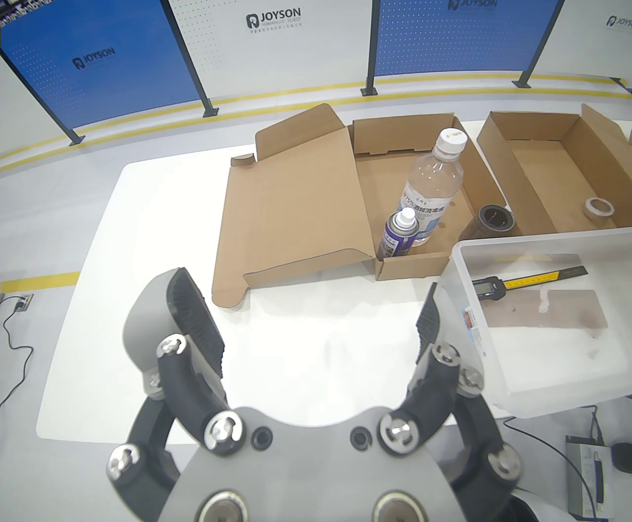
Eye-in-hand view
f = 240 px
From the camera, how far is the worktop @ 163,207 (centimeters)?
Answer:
Its depth is about 50.3cm.
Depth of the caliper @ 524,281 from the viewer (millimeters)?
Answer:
Depth: 350mm.
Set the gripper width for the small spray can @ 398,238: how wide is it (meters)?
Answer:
Just about 0.042m.
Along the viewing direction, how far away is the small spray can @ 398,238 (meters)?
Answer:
0.317m, roughly.
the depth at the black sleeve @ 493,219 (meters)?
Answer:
0.346m or so.
